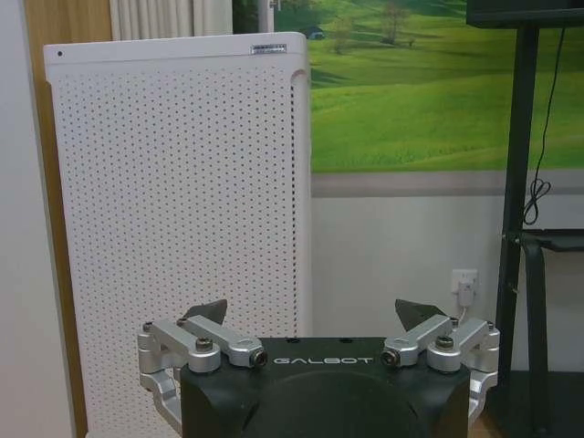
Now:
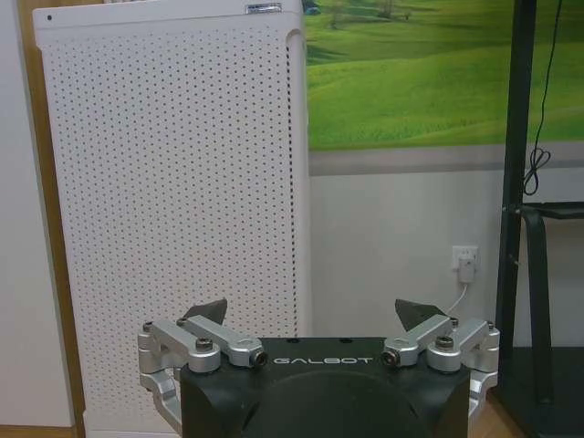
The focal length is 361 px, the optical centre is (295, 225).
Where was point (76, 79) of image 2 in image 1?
[84, 114]
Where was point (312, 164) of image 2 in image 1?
[314, 187]
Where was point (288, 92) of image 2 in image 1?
[292, 129]
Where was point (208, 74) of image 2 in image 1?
[214, 111]
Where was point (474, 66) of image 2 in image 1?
[477, 93]
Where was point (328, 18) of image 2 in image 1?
[332, 43]
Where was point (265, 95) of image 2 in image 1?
[268, 131]
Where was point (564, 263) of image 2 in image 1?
[563, 288]
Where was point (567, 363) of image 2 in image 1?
[564, 389]
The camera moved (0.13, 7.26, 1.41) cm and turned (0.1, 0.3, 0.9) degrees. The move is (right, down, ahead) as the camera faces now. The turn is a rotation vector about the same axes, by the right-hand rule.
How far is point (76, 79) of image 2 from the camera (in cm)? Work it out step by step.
Match in image 1: (84, 114)
Lens distortion: small
With the camera's turn undone = (84, 114) rotated by (-0.1, -0.3, -0.9) degrees = (80, 118)
Shift in y = 118 - 79 = 39 px
Pixels from centre = 118 - 225 = -107 px
Depth = (focal length · move down - pixels from centre · move ahead) / shift = (361 · 7.26 - (-107) · 1.41) / 39 = (2620.86 - (-150.87)) / 39 = 2771.73 / 39 = 71.1 cm
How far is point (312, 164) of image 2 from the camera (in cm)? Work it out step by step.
Match in image 1: (314, 187)
Lens distortion: small
With the camera's turn undone = (314, 187) rotated by (-0.1, -0.3, -0.9) degrees = (312, 187)
Shift in y = 187 - 164 = 23 px
Pixels from centre = 187 - 225 = -38 px
Depth = (focal length · move down - pixels from centre · move ahead) / shift = (361 · 7.26 - (-38) · 1.41) / 23 = (2620.86 - (-53.58)) / 23 = 2674.44 / 23 = 116.3 cm
